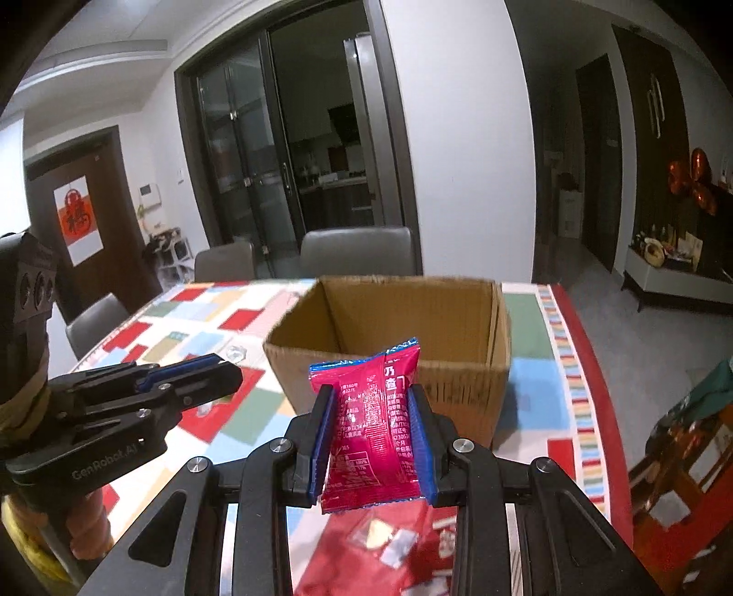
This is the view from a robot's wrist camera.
Q: Depth of the spot at x=134, y=281 from the viewer? No need to be exact.
A: 6 feet
Q: From where this photo was taken, how far away is the spot at x=316, y=185? No need to be exact.
A: 11 feet
Q: Next: depth of the spot at x=469, y=262 minus depth of the spot at x=259, y=351. No need to be exact.
A: 3 feet
Q: What depth would a depth sensor at the camera report for the spot at x=446, y=210? No need to be exact.
A: 4 feet
Q: What depth would a depth sensor at the camera report for the spot at x=460, y=140? No need to be exact.
A: 3 feet
Q: Distance, the spot at x=469, y=262 to the spot at x=316, y=185? No need to be exact.
A: 8 feet
